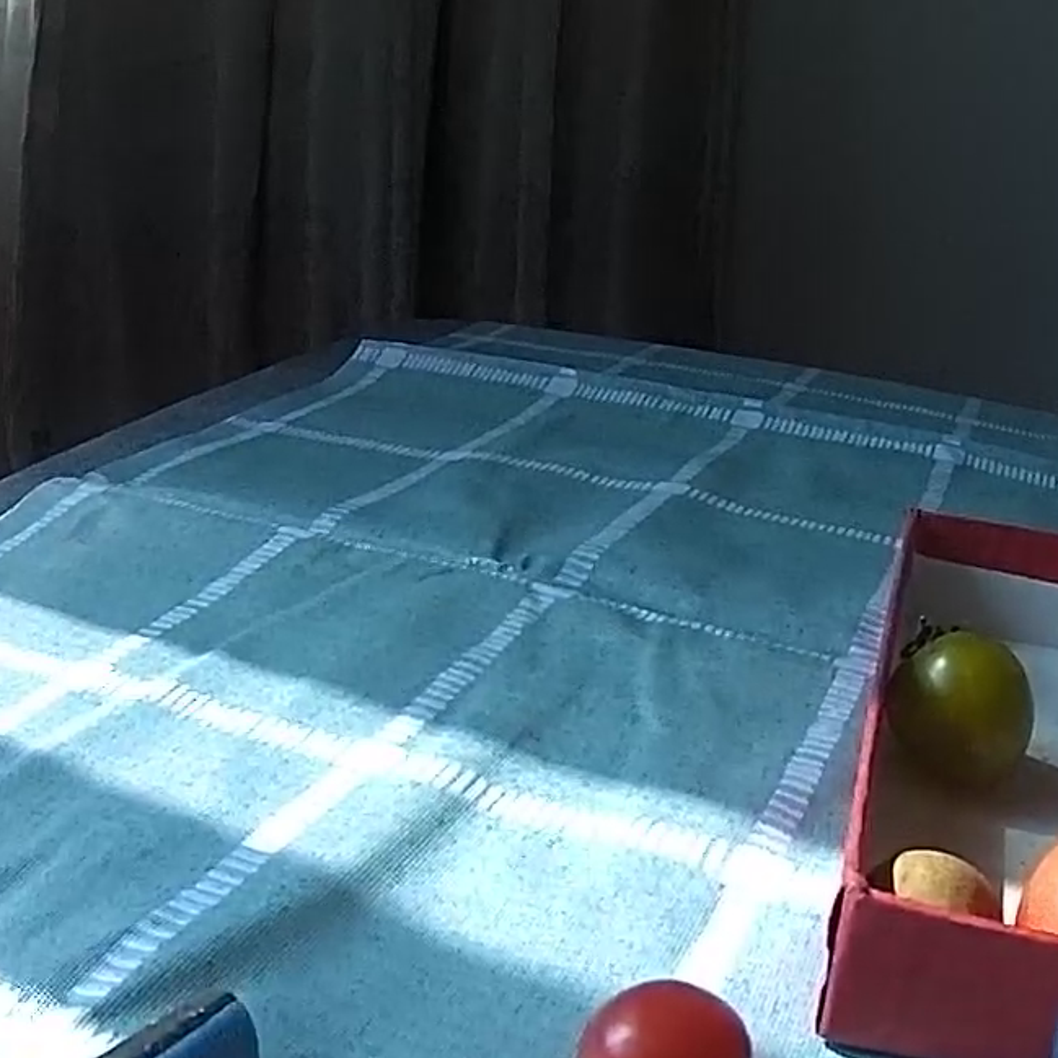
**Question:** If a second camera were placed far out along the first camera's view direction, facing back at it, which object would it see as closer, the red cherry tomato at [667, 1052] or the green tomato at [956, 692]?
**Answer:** the green tomato

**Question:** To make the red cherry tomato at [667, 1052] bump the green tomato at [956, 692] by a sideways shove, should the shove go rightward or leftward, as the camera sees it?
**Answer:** rightward

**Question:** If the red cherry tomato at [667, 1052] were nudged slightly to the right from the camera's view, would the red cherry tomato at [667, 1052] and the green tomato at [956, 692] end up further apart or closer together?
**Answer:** closer together

